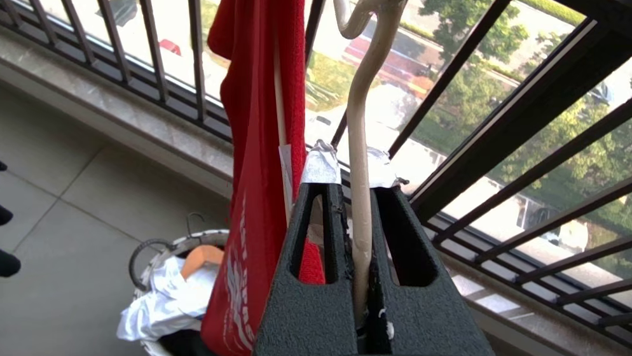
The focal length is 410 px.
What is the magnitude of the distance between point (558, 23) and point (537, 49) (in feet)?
0.154

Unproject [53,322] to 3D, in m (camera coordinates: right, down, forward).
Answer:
(-0.697, 0.382, 1.075)

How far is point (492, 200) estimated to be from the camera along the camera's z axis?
82.0cm

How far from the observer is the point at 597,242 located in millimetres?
818

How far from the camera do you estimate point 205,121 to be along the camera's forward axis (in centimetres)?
108.4

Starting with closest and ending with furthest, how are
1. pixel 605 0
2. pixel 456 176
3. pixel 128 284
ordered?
pixel 605 0 → pixel 456 176 → pixel 128 284

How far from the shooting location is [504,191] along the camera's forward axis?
2.592 ft

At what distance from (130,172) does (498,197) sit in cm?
100.2

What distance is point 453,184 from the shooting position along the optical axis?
848 mm

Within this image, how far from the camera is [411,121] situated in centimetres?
74.5

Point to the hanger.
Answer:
(362, 152)

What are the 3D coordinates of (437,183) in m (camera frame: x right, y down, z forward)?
(0.247, 0.011, 0.856)

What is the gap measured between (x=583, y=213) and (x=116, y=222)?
3.751 ft

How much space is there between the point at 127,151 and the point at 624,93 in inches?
47.29

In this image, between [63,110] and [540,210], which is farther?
[63,110]

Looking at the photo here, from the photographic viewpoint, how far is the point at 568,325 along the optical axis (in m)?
1.000

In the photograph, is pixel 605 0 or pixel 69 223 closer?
pixel 605 0

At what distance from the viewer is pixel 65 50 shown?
3.581ft
